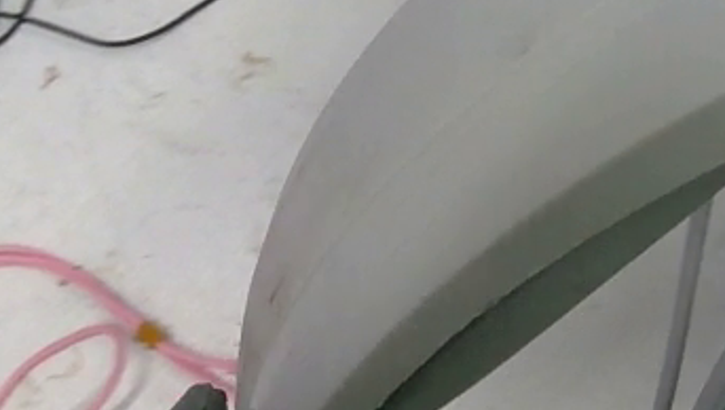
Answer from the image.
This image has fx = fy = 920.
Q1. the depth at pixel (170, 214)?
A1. Around 15.9 inches.

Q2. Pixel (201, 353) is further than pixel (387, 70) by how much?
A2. Around 10.9 inches.

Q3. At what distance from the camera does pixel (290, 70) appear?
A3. Around 16.0 inches.

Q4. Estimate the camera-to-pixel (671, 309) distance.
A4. Around 14.7 inches.

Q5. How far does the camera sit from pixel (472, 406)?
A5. Around 14.8 inches.

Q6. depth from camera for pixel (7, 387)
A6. Around 15.6 inches.

